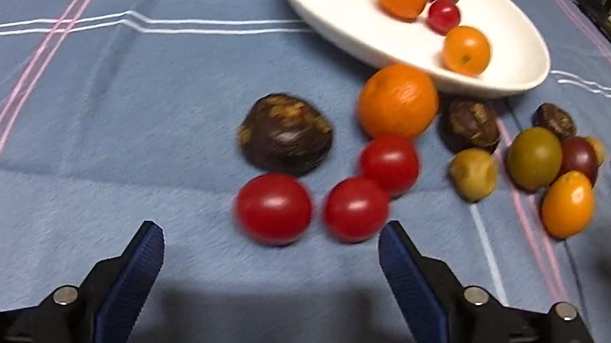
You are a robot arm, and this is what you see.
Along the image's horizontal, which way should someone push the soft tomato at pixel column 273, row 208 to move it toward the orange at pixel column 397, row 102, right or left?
right
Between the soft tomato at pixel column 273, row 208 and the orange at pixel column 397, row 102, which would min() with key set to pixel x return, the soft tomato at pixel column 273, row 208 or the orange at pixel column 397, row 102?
the soft tomato
